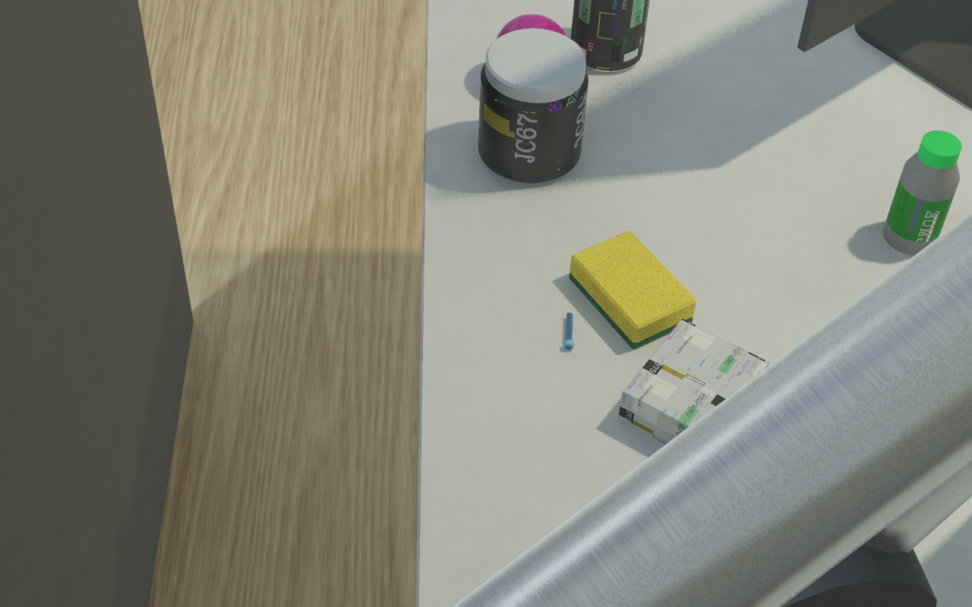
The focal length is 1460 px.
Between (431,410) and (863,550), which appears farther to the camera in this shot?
(431,410)

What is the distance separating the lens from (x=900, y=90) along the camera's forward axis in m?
1.310

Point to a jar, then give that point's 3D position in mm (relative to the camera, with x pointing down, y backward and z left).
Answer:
[532, 105], at (-155, -1148, -37)

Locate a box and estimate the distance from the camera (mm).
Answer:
[686, 382], 1031 mm

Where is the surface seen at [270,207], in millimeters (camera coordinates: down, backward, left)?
(-144, -2197, 323)

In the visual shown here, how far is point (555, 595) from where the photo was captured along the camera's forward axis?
587 mm

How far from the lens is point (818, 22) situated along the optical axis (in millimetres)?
1140

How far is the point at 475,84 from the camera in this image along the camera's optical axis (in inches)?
51.03

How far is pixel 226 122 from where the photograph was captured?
91.51 inches

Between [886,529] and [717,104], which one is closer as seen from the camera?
[886,529]

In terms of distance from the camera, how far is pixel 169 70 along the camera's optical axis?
94.80 inches

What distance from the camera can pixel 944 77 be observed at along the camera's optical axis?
4.294 feet

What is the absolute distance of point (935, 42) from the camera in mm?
1343

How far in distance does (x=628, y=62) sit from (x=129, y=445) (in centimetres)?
71.0

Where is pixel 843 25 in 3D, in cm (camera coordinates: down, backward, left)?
(-22.2, -117.0, -28.6)

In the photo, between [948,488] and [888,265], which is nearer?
[948,488]

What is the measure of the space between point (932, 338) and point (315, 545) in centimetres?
130.7

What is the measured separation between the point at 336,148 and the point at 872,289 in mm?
1732

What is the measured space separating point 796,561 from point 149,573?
128.7cm
